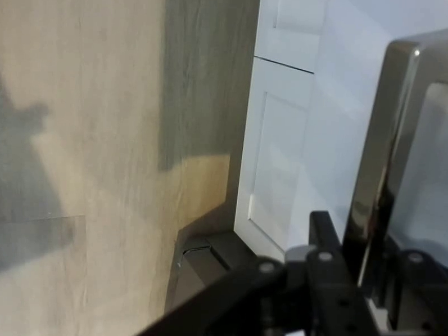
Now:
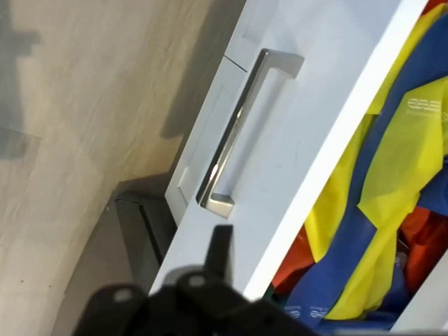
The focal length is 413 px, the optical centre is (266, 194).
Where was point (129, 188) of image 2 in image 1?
[191, 233]
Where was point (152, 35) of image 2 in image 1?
[166, 60]
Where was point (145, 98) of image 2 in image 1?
[179, 132]
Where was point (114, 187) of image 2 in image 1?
[176, 237]
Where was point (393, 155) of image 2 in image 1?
out of view
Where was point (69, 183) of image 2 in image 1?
[128, 250]
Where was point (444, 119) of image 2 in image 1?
out of view
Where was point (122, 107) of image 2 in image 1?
[158, 150]
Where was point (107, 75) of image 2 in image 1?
[131, 122]
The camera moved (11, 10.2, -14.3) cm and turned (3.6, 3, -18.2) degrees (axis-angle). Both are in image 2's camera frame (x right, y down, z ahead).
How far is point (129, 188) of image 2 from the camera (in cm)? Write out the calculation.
Match in image 1: (191, 233)
Lens distortion: small
Corrected for the turn = (191, 233) rotated by (-3.6, -3, 18.2) degrees = (155, 230)
Disparity in y = 230 - 188 = 42 px
Pixels from centre = 230 - 194 = 36 px
Depth = (focal length * move down - pixels from centre * move ahead) / disparity = (413 * 10.2 - 36 * (-14.3)) / 42 = (4212.6 - (-514.8)) / 42 = 4727.4 / 42 = 112.6 cm
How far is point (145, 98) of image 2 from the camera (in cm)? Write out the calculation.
Match in image 1: (179, 132)
Lens distortion: small
Corrected for the turn = (179, 132) rotated by (-3.6, -3, 18.2) degrees = (177, 130)
Disparity in x = 177 - 145 = 32 px
Pixels from centre = 177 - 266 = -89 px
Depth = (focal length * move right - pixels from centre * move ahead) / disparity = (413 * 11 - (-89) * (-14.3)) / 32 = (4543 - 1272.7) / 32 = 3270.3 / 32 = 102.2 cm
